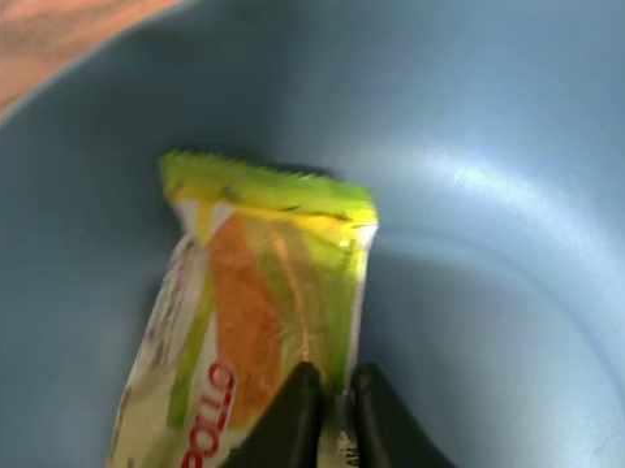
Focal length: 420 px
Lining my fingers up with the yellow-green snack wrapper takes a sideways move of 17 mm left.
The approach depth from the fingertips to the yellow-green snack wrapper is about 13 mm.
